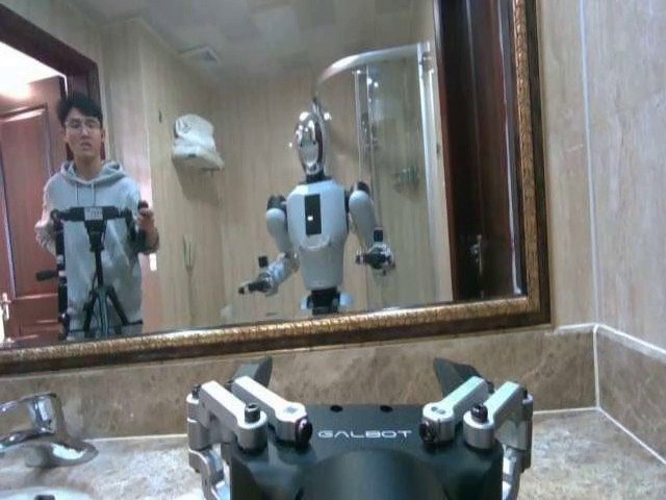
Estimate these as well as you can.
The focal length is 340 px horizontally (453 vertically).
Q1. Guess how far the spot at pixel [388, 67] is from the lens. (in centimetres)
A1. Around 251 cm

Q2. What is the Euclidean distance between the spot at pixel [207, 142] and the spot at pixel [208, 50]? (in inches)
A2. Around 27 in

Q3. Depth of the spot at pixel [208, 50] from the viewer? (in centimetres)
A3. Around 295 cm

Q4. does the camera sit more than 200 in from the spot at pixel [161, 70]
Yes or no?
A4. No

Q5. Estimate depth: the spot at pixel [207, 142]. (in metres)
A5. Around 2.77 m

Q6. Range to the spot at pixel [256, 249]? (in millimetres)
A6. Around 2996 mm

